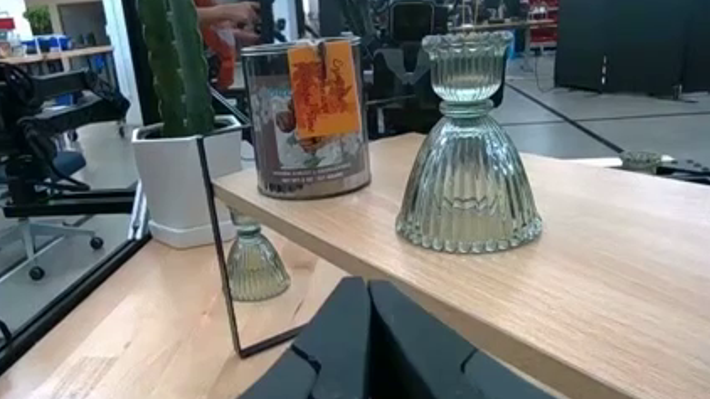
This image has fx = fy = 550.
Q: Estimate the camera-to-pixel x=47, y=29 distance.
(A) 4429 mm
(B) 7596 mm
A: (A) 4429 mm
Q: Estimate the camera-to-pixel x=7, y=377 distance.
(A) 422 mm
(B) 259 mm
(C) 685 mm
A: (A) 422 mm
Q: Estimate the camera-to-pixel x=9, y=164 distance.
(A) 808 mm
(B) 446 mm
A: (A) 808 mm
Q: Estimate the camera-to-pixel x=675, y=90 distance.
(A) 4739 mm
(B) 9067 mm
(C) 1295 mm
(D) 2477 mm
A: (A) 4739 mm
